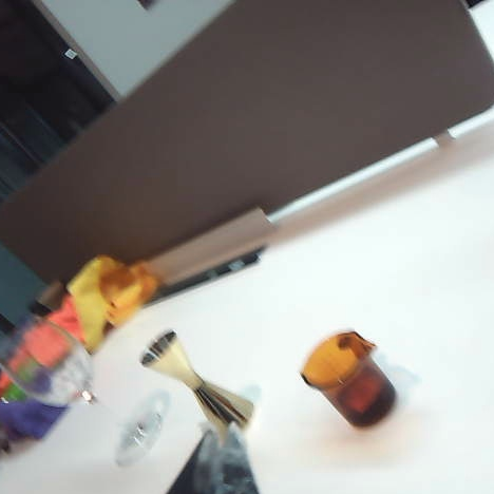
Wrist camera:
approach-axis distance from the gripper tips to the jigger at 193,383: 28 cm
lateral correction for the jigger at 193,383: left
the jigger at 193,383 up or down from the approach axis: down
